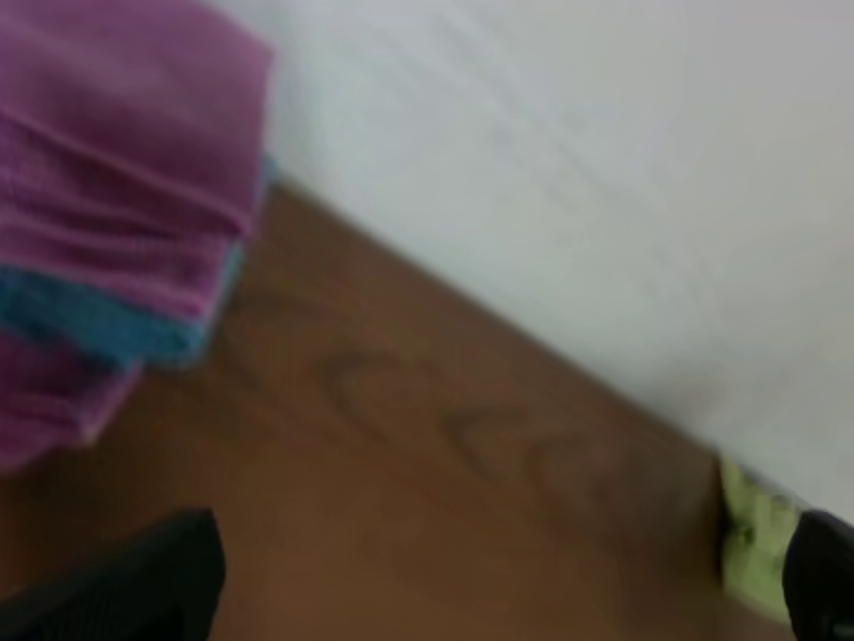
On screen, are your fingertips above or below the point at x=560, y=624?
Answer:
Above
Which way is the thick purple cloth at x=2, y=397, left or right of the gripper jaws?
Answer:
Left
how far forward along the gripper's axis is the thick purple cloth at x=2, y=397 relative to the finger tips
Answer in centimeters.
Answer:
Around 11.9 centimeters
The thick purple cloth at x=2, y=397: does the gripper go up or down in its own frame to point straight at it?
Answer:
Down
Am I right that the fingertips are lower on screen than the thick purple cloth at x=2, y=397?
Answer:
Yes
